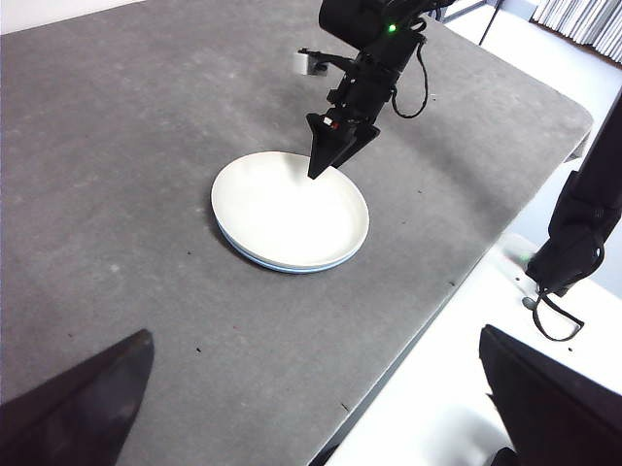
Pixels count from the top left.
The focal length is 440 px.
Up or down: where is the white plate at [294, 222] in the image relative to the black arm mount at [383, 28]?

down

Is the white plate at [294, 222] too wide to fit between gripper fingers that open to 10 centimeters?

Yes.

